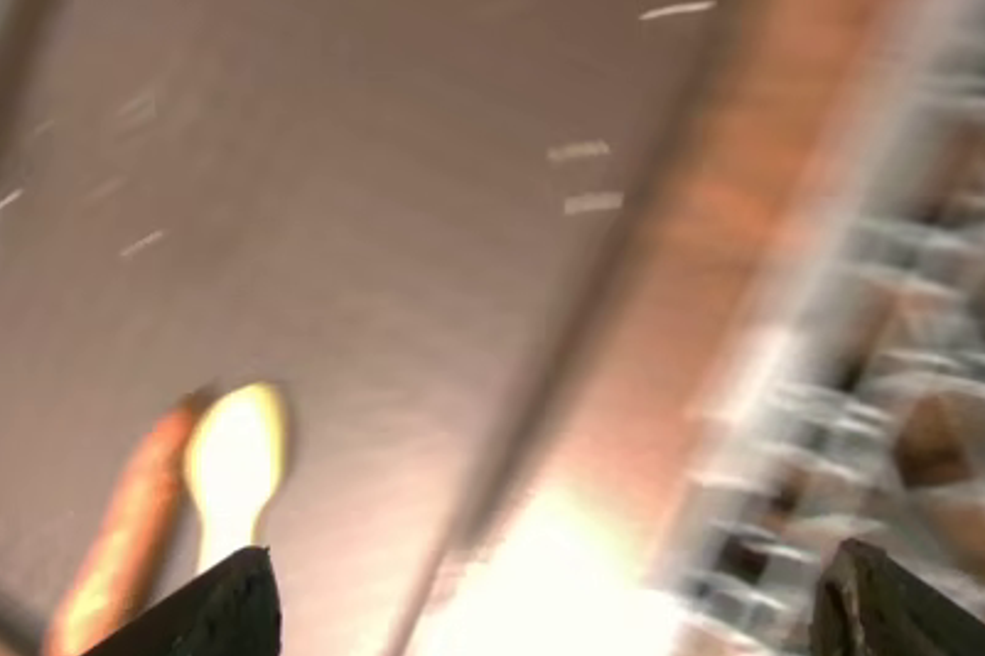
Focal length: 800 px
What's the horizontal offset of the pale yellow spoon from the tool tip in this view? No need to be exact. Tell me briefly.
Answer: Approximately 13 cm to the left.
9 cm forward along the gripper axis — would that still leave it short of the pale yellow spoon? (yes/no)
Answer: Yes.
